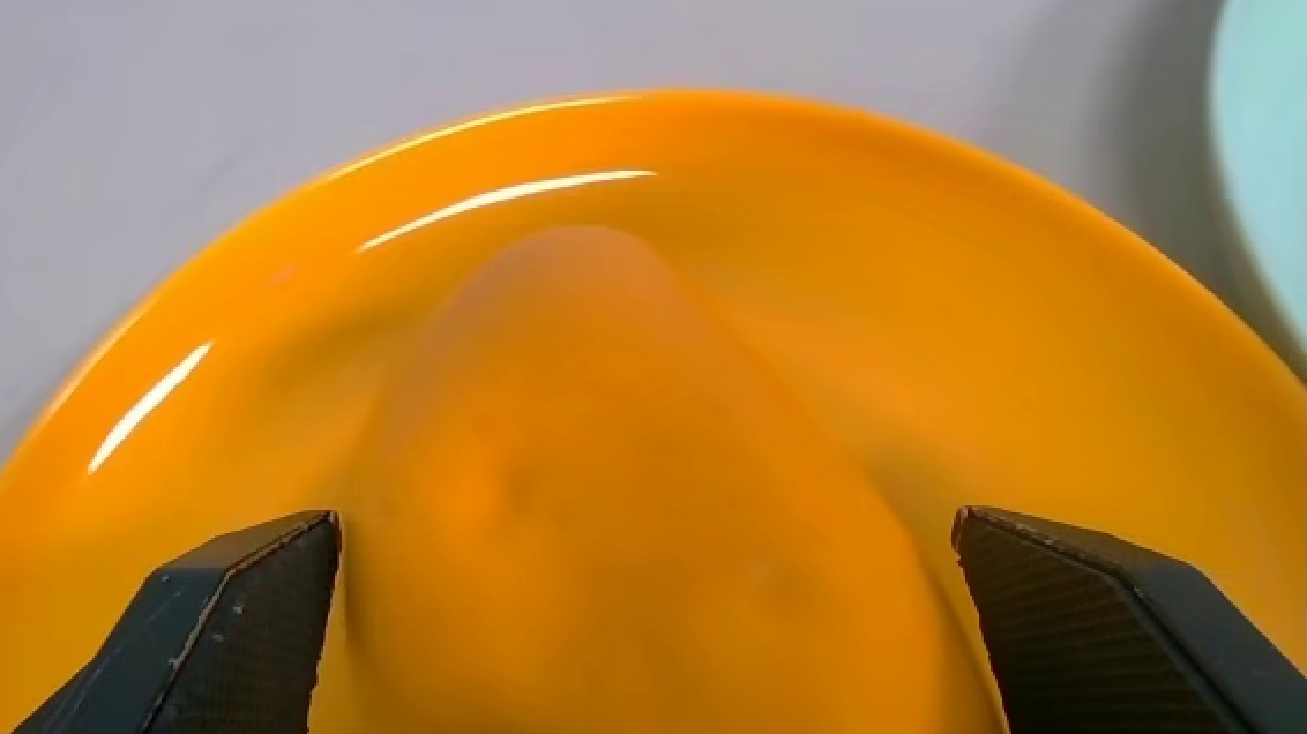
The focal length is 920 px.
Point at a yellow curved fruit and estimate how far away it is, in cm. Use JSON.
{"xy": [673, 705], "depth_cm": 7.3}
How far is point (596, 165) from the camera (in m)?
0.151
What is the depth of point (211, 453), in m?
0.143
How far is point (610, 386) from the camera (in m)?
0.090
